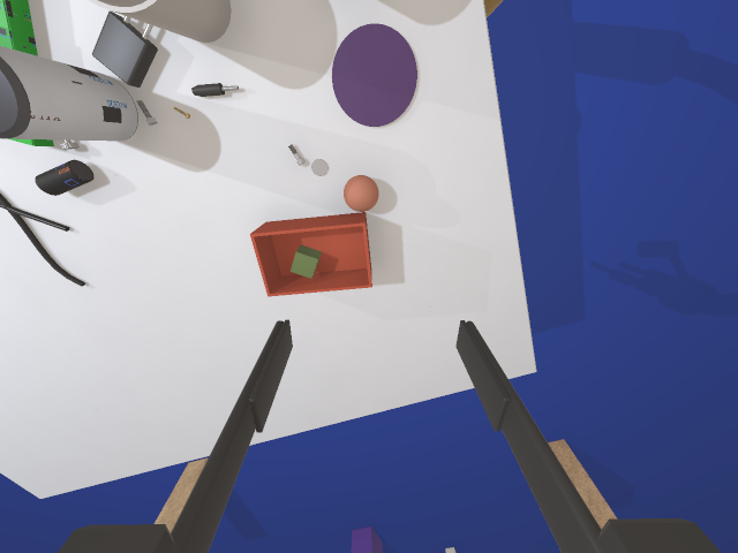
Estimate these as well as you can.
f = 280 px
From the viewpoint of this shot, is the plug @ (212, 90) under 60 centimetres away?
Yes.
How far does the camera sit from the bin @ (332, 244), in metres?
0.39 metres.
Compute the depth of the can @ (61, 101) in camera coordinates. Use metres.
0.24 metres.
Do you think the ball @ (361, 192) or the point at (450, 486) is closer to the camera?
The ball @ (361, 192).
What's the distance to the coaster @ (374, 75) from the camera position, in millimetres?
303 millimetres.
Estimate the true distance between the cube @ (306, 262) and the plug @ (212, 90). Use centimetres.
21 centimetres.
